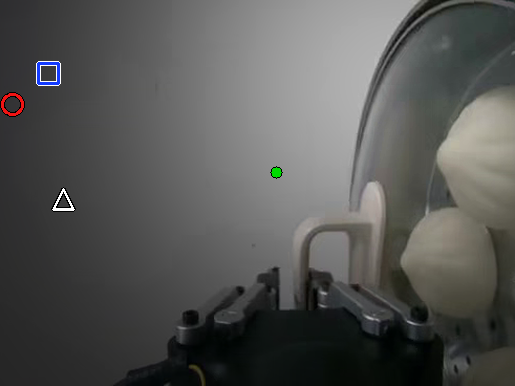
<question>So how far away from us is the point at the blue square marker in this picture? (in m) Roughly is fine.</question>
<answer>0.50 m.</answer>
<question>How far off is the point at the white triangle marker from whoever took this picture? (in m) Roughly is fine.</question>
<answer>0.52 m.</answer>
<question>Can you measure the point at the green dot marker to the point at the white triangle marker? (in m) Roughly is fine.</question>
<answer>0.32 m.</answer>
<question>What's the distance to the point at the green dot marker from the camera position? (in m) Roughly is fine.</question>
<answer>0.49 m.</answer>
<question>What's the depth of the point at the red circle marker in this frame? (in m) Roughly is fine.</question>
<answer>0.51 m.</answer>
